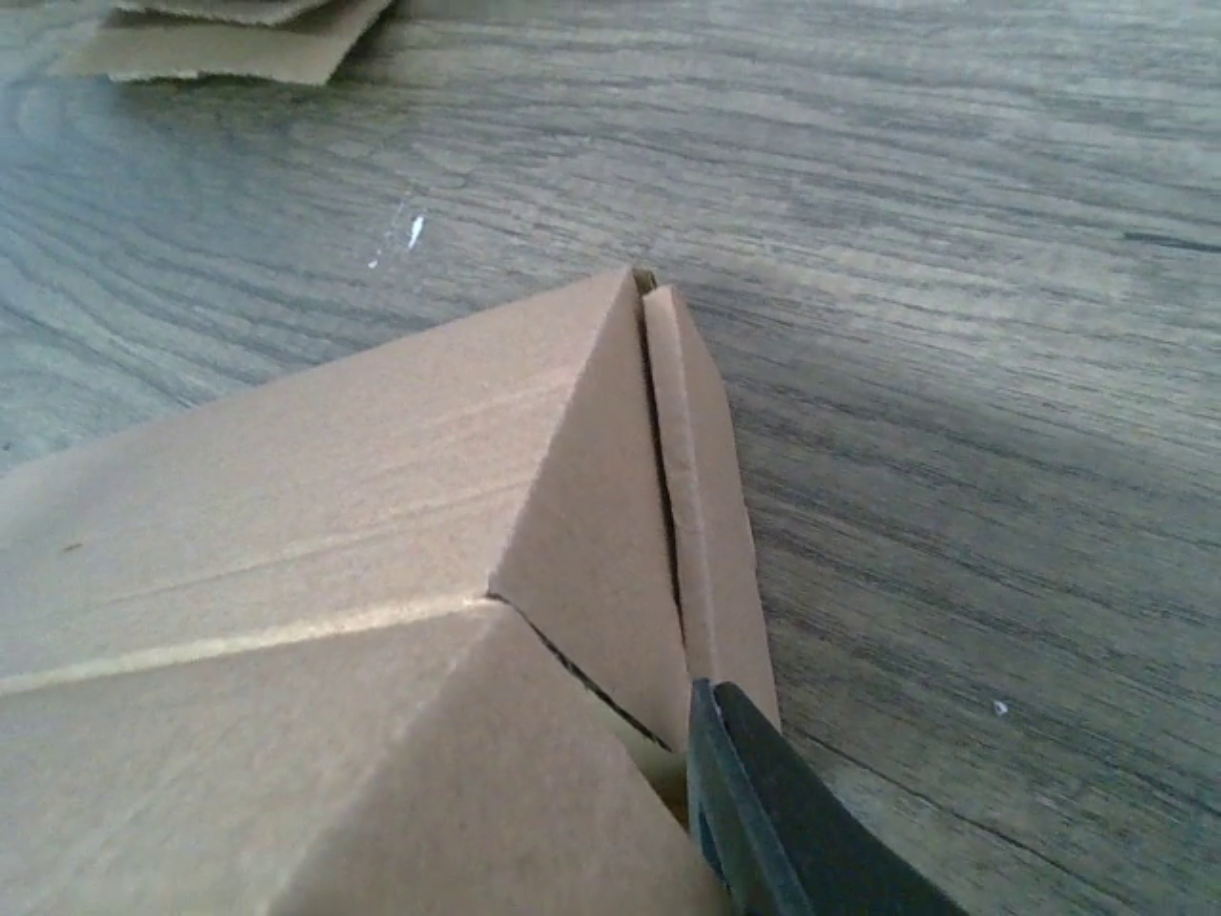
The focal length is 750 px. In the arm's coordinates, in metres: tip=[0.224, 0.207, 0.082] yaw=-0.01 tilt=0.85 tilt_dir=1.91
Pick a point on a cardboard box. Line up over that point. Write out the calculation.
Cardboard box: at (340, 619)
Where the gripper would land: (619, 726)
Offset right in the picture: about -0.013 m
Offset up in the picture: about 0.009 m
Picture right, in the arm's axes = (cos(yaw), sin(yaw)) = (cos(-0.01), sin(-0.01)) = (1.000, -0.010)
Picture up, in the arm's axes = (-sin(yaw), cos(yaw)) = (0.010, 1.000)
Move = offset right * picture right + offset up * picture up = -0.013 * (1.000, -0.010) + 0.009 * (0.010, 1.000) = (-0.013, 0.009) m
Target = tip + move = (0.224, 0.207) + (-0.013, 0.009) = (0.211, 0.216) m
Length of the move = sqrt((-0.013)^2 + 0.009^2) = 0.016 m
Lined up before moving (within 0.02 m)? 0.016 < 0.02, so yes
